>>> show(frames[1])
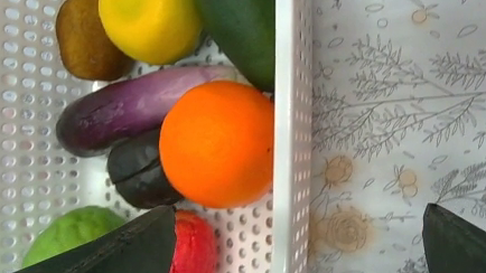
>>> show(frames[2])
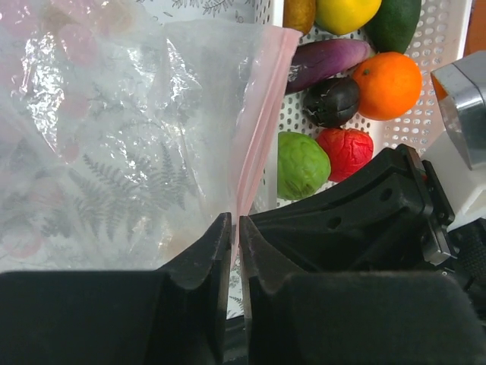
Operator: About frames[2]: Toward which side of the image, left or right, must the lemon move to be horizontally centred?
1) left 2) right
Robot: 1) left
